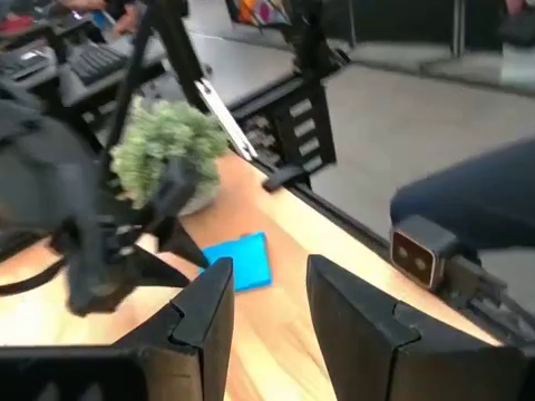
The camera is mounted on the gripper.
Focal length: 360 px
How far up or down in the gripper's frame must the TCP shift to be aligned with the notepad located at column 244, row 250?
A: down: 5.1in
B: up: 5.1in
A
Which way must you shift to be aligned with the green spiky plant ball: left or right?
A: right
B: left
B
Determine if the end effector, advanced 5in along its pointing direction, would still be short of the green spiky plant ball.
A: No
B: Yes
B
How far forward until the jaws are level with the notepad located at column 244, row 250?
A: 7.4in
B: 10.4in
B
